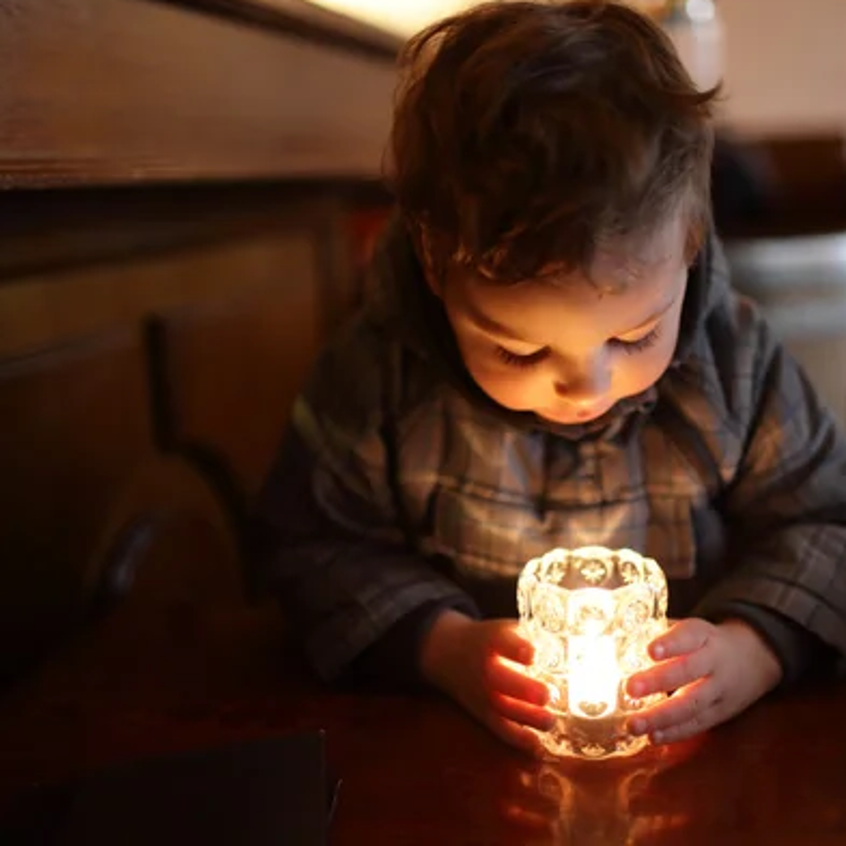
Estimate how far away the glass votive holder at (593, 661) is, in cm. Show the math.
Edge pixels: (592, 546), (592, 759)
True size: about 11.1 cm
Size in pixels = 759 - 546 = 213 px
Focal length: about 1240 px
Depth = focal length * true size / size in pixels = 1240 * 11.1 / 213 = 64.6 cm
